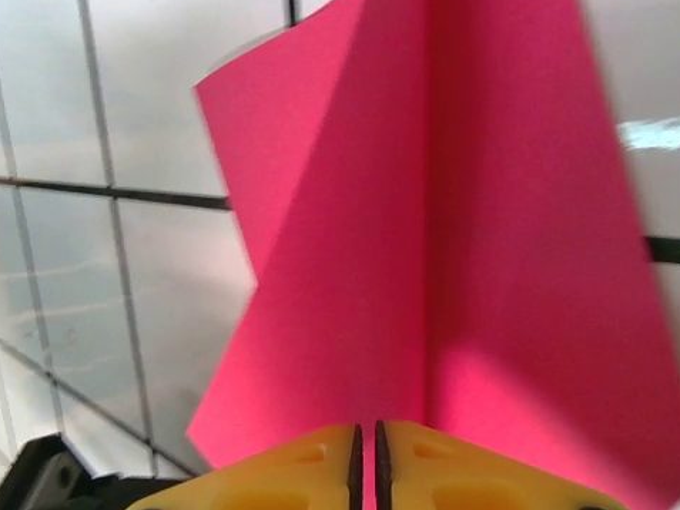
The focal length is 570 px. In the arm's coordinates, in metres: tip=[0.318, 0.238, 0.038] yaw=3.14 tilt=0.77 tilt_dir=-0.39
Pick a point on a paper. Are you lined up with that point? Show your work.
Paper: at (416, 144)
Going straight down, the gripper lands at: (457, 395)
Offset right in the image ~ -0.007 m
Offset up in the image ~ 0.049 m
Image right, in the arm's axes = (cos(yaw), sin(yaw)) = (cos(3.14), sin(3.14)) = (-1.000, 0.002)
Image up, in the arm's axes = (-sin(yaw), cos(yaw)) = (-0.002, -1.000)
Move = offset right * image right + offset up * image up = -0.007 * (-1.000, 0.002) + 0.049 * (-0.002, -1.000) = (0.007, -0.049) m
Goal = tip + move = (0.318, 0.238) + (0.007, -0.049) = (0.325, 0.189) m
Distance to move = sqrt(0.007**2 + (-0.049)**2) = 0.049 m
Lined up (within 0.02 m)? 0.049 >= 0.02, so no
